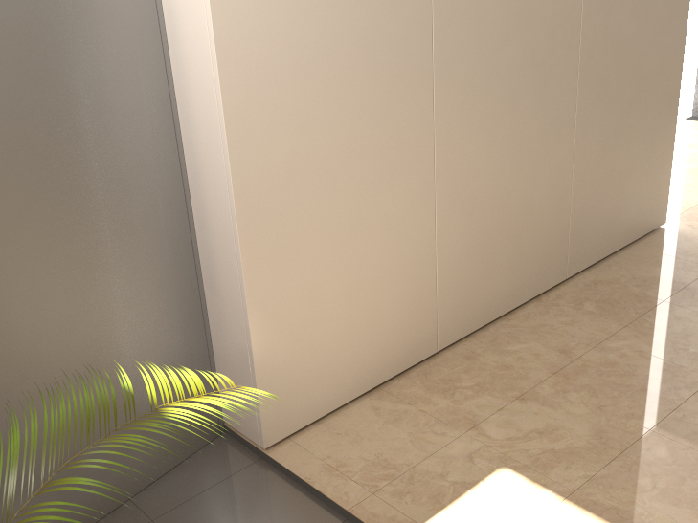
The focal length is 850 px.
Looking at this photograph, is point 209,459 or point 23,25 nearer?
point 23,25

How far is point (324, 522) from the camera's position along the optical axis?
2376 millimetres

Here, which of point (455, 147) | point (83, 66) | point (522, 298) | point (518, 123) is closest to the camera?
point (83, 66)

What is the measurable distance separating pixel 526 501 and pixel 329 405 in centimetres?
72

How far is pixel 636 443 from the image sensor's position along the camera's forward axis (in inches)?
102

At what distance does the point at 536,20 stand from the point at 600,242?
44.5 inches

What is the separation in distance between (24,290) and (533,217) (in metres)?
1.96

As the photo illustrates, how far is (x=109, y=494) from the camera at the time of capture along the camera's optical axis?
2.44m

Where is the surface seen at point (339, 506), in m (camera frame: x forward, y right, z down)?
(2.40, -0.03, 0.70)

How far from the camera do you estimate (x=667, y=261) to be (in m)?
3.71

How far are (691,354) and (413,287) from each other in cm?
102

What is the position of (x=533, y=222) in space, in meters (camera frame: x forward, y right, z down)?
(3.30, 0.71, -0.15)

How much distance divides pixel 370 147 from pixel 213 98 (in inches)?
22.6

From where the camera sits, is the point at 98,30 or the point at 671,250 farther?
the point at 671,250

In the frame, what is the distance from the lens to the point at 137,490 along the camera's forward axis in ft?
8.29

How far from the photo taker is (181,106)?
7.64 ft

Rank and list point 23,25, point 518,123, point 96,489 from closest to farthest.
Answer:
point 23,25 → point 96,489 → point 518,123

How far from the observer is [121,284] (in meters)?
2.31

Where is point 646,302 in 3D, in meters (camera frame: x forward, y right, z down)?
(3.39, 1.17, 0.16)

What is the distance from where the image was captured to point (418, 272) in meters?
2.91

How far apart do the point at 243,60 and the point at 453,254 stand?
1.15 m

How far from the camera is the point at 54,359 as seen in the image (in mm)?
2187

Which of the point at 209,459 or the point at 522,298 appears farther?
the point at 522,298
